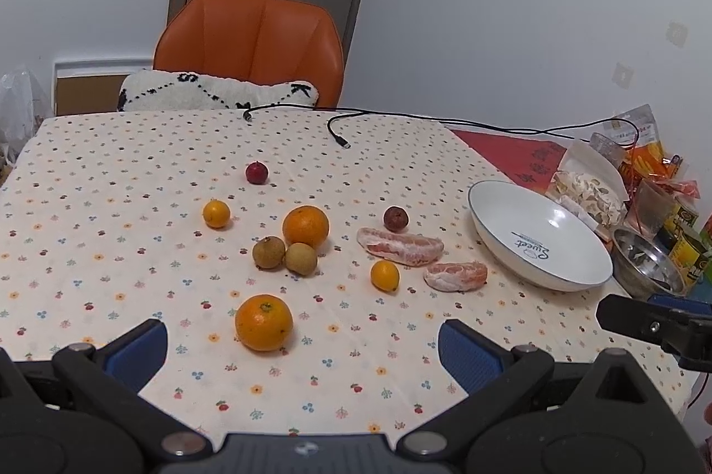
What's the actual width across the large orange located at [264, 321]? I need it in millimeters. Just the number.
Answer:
39
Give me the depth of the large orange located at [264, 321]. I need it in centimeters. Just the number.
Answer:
26.1
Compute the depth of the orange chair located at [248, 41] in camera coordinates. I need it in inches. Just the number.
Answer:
39.3
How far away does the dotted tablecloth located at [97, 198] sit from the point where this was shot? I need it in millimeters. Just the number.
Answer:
378
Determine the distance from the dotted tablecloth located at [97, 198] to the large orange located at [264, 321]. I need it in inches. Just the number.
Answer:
9.2
